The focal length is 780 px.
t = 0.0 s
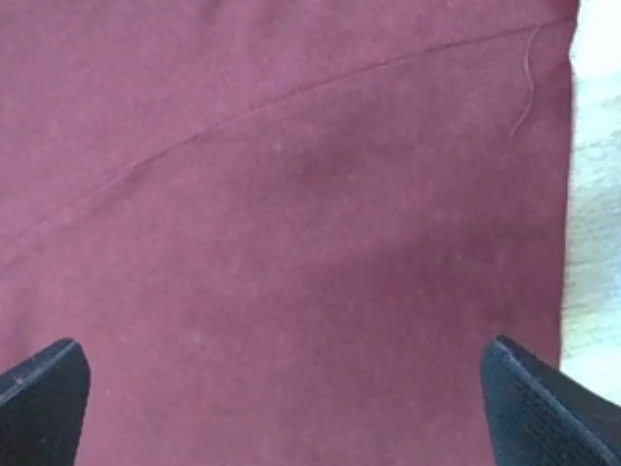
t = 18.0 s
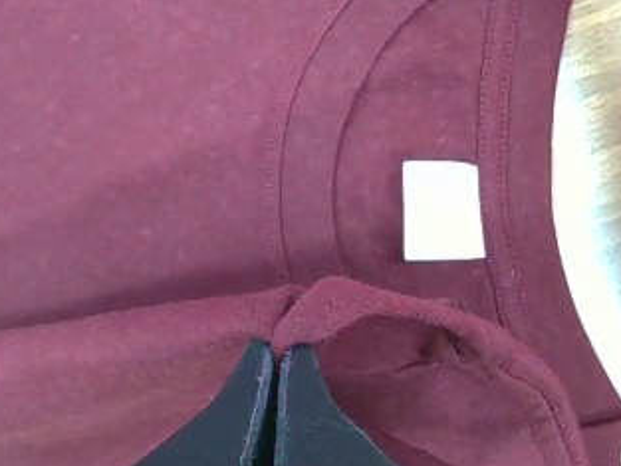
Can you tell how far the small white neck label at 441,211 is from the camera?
Approximately 26cm

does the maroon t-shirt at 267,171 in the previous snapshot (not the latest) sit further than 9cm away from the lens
Yes

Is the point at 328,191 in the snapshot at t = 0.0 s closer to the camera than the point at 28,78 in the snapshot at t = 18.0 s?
Yes

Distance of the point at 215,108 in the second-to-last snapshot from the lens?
Approximately 21cm

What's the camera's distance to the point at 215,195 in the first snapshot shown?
Approximately 22cm

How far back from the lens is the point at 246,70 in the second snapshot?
Approximately 26cm

